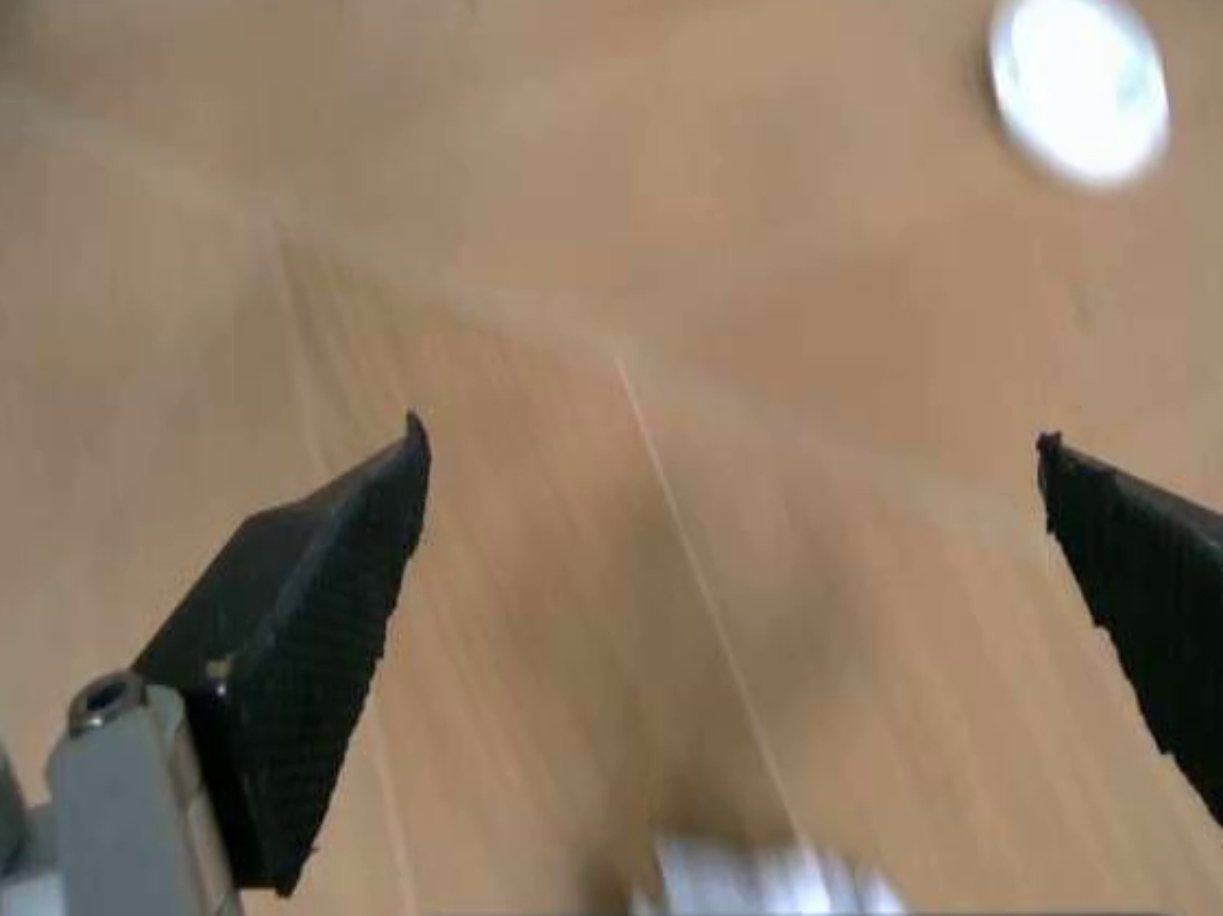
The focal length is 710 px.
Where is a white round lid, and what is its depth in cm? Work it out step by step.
Location: (1078, 77)
Edge pixels: (995, 96), (1160, 64)
Apparent size = √((1160 − 995)² + (96 − 64)²) = 168 px
Physical size ≈ 9.6 cm
Depth = focal length × physical size / apparent size = 710 × 9.6 / 168 = 40.6 cm
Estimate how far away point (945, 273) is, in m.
0.35
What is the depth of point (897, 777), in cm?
27.9
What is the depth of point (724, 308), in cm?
34.8
